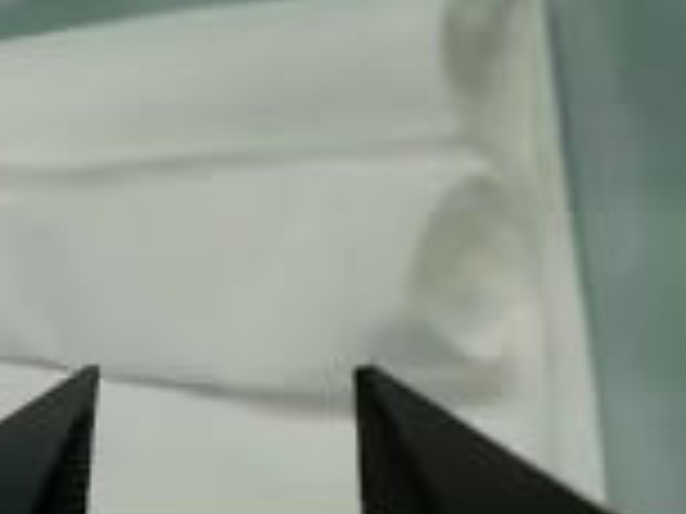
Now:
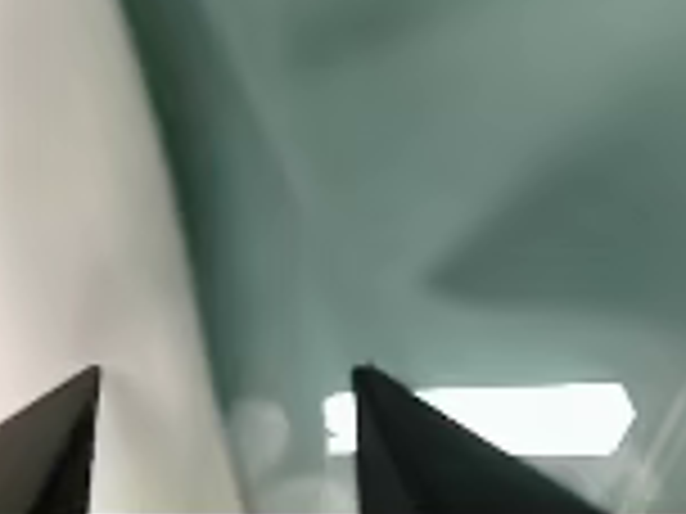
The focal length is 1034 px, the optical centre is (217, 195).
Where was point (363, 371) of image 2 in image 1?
on the gripper
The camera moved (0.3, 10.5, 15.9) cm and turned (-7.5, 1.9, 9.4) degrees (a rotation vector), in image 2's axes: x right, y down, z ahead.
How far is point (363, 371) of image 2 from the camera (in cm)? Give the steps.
Match in image 1: it moves with the camera, so can't triangulate
Estimated depth ≈ 19.0 cm
